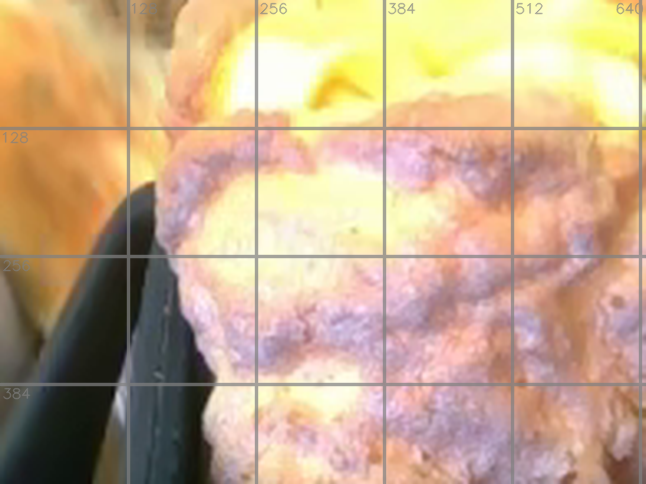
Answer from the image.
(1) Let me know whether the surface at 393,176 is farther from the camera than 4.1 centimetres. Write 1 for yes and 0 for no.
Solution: 1
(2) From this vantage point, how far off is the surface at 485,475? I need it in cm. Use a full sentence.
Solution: The surface at 485,475 has a depth from the camera of 8.1 centimetres.
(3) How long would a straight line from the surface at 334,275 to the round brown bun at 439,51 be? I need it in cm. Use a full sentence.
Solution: The round brown bun at 439,51 lies at a distance from the surface at 334,275 of about 2.6 centimetres.
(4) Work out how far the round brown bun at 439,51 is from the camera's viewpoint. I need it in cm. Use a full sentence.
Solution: As far as I can tell, the round brown bun at 439,51 is 9.4 centimetres from the camera.
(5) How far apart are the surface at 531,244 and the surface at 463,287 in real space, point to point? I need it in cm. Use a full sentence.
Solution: The Euclidean distance from the surface at 531,244 to the surface at 463,287 measures 0.6 centimetres.
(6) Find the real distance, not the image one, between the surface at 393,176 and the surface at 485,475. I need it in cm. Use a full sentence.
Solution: As the crow flies, the surface at 393,176 to the surface at 485,475 is 2.4 centimetres.
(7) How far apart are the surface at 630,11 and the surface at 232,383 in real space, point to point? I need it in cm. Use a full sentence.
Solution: The distance of the surface at 630,11 from the surface at 232,383 is about 4.9 centimetres.
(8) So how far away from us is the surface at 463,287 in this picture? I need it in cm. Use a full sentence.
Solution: From the viewpoint of this photo, the surface at 463,287 is 8.0 centimetres away.
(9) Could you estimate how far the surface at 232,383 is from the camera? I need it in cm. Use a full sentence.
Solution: The estimated depth of the surface at 232,383 from the camera is 8.6 centimetres.
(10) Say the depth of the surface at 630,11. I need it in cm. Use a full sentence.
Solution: The surface at 630,11 lies at roughly 9.6 centimetres from the camera.
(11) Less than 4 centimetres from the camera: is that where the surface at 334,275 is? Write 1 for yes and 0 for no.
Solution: 0
